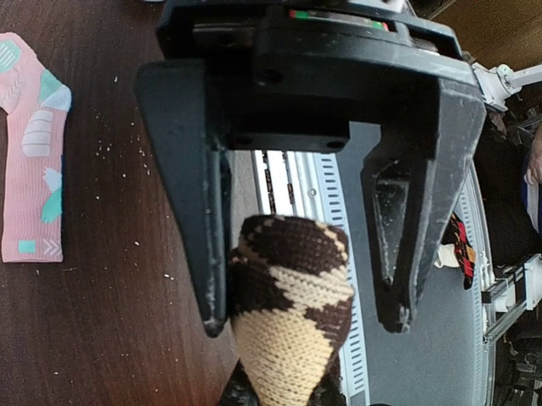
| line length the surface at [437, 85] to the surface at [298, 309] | 7.2 cm |
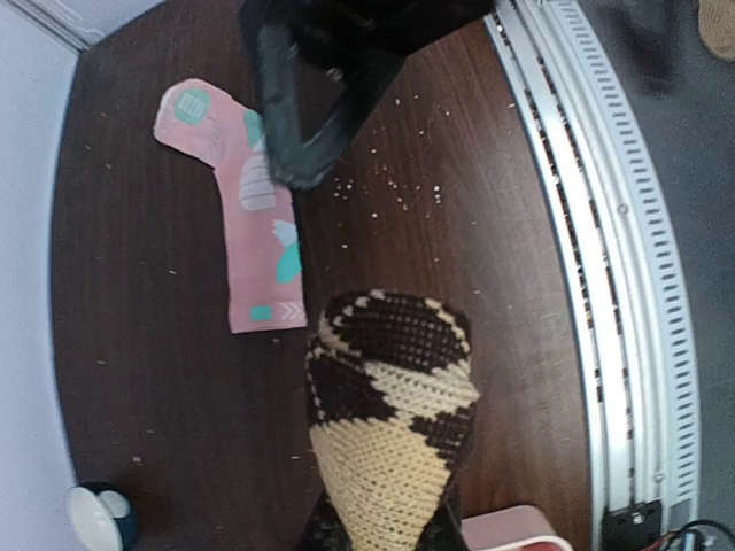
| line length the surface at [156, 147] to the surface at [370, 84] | 43.8 cm |
